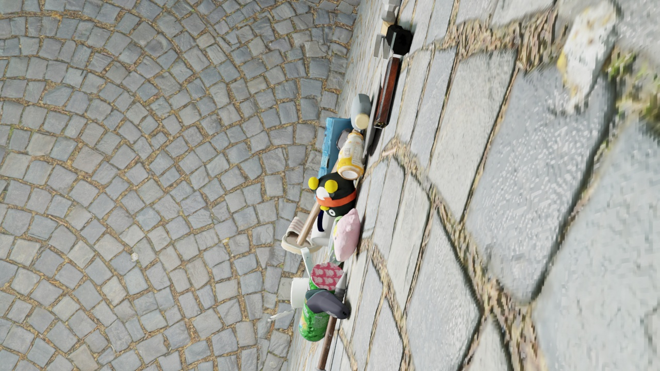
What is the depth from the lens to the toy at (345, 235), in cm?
91.8
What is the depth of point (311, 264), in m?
1.131
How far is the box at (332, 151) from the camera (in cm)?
129.3
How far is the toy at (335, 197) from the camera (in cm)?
111.5
